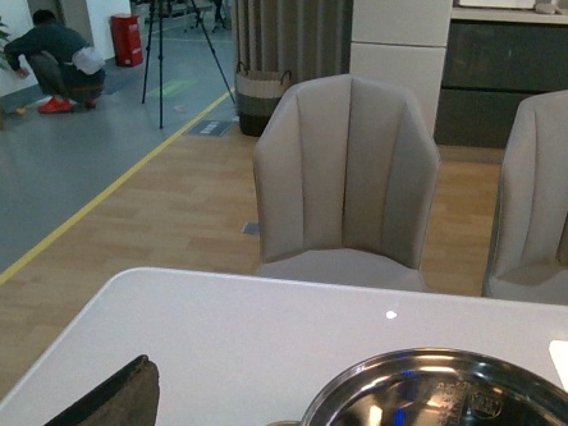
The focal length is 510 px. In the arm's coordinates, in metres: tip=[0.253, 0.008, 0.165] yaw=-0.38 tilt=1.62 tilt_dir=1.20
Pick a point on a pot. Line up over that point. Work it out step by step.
Pot: at (422, 360)
Spot straight below the gripper: below the picture
Gap right in the picture ≈ 0.086 m
Gap up in the picture ≈ 0.270 m
Picture right, in the arm's axes = (cos(yaw), sin(yaw)) = (cos(-0.38), sin(-0.38)) = (0.929, -0.371)
Picture up, in the arm's axes = (-sin(yaw), cos(yaw)) = (0.371, 0.929)
Move = gap right × picture right + gap up × picture up = 0.086 × (0.929, -0.371) + 0.270 × (0.371, 0.929) = (0.180, 0.219) m
New position = tip + move = (0.253, 0.008) + (0.180, 0.219) = (0.433, 0.227) m
Distance to move = √(0.180² + 0.219²) = 0.283 m
Lined up before the move (within 0.02 m)? 0.283 ≥ 0.02, so no
